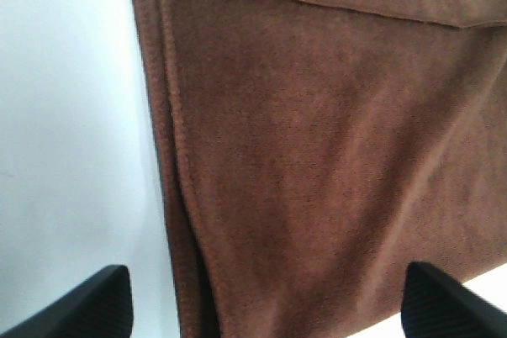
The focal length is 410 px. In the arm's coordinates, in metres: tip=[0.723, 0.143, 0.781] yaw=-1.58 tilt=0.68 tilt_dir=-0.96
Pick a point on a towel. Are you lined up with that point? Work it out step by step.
Towel: at (336, 168)
Spot straight below the gripper: (189, 263)
Offset right in the picture ≈ 0.085 m
Offset up in the picture ≈ 0.041 m
Picture right, in the arm's axes = (cos(yaw), sin(yaw)) = (cos(-1.58), sin(-1.58)) = (-0.009, -1.000)
Picture up, in the arm's axes = (-sin(yaw), cos(yaw)) = (1.000, -0.009)
Move = offset right * picture right + offset up * picture up = 0.085 * (-0.009, -1.000) + 0.041 * (1.000, -0.009) = (0.040, -0.085) m
Goal = tip + move = (0.723, 0.143) + (0.040, -0.085) = (0.763, 0.058) m
Length of the move = sqrt(0.040^2 + (-0.085)^2) = 0.094 m
Lined up (within 0.02 m)? 0.094 >= 0.02, so no
